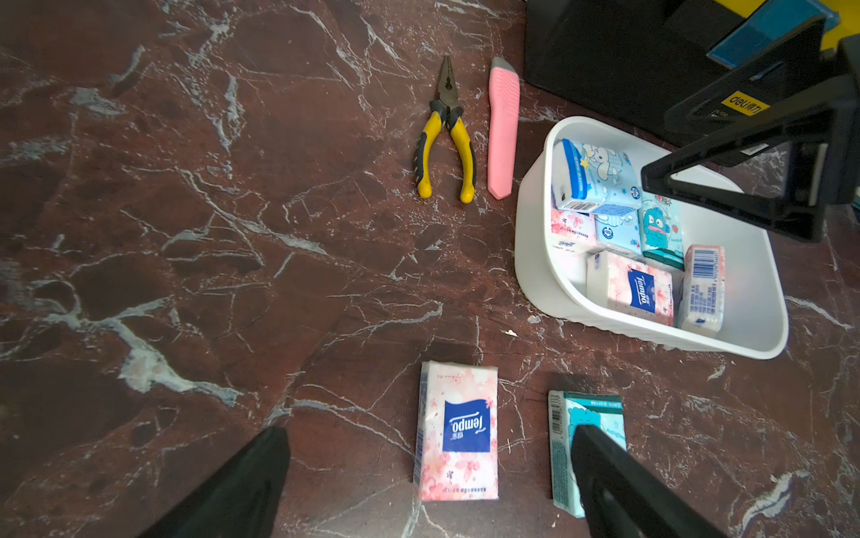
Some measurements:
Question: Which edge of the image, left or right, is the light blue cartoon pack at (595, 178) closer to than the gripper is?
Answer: right

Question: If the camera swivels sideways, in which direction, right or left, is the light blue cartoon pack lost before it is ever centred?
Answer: left

